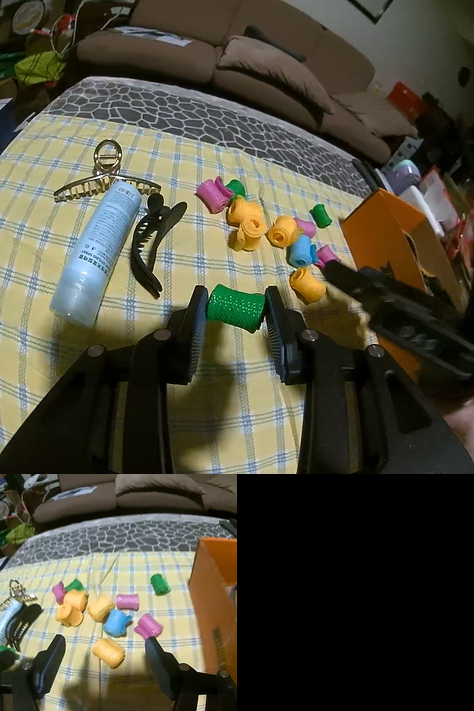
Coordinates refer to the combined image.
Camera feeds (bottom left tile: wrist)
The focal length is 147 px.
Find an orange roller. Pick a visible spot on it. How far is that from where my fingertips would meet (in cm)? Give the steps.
Where the fingertips would meet: at (106, 638), depth ≈ 12.9 cm
Orange roller: at (108, 653), depth ≈ 15.9 cm
Forward = object depth - fingertip depth = 15.9 - 12.9 = 3.0 cm
Right of the fingertips ≈ 0.3 cm
Down from the fingertips ≈ 2.5 cm
Straight-line distance = sqrt(forward^2 + right^2 + down^2) = sqrt(3.0^2 + 0.3^2 + 2.5^2) = 3.9 cm
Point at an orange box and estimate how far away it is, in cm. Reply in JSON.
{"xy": [218, 602], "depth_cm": 11.5}
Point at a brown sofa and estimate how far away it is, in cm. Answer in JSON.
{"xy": [156, 487], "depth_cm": 61.4}
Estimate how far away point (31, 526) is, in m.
1.005
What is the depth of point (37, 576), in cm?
31.4
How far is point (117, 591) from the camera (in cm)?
24.0
